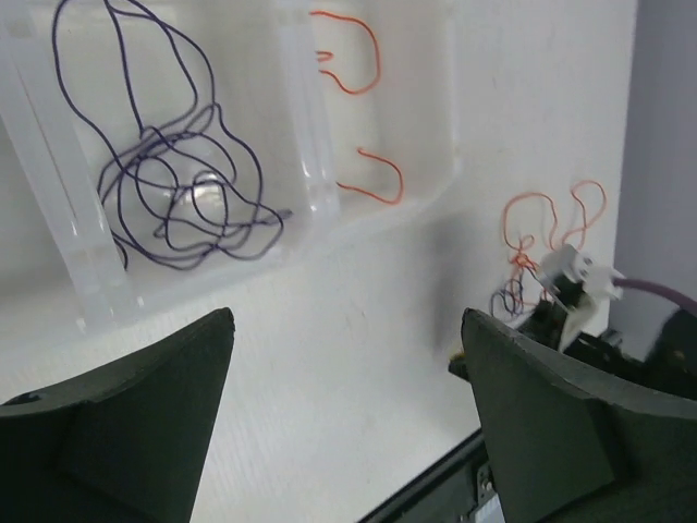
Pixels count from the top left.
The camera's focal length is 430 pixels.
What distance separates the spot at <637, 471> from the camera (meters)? 0.058
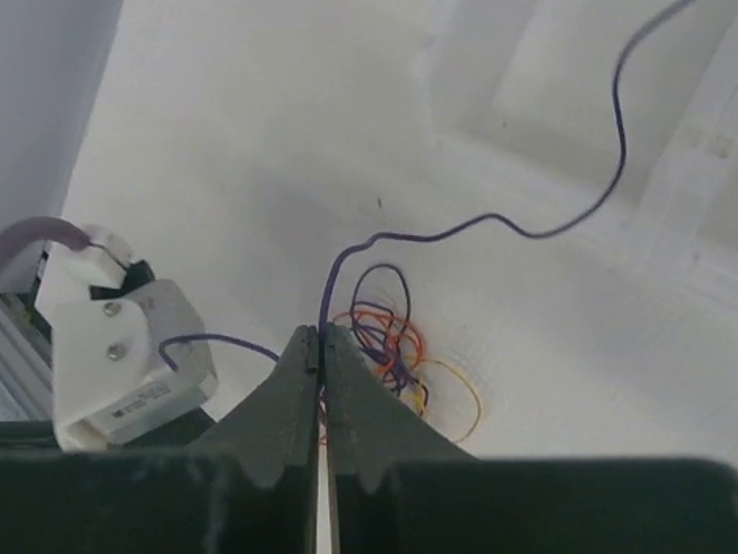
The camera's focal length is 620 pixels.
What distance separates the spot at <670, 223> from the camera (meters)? 0.240
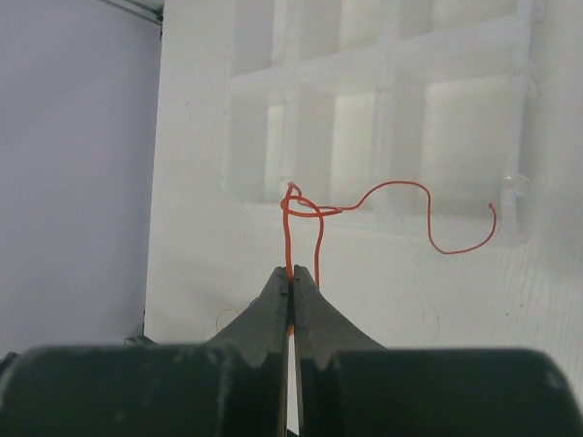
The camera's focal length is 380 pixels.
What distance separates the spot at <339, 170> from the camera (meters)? 0.495
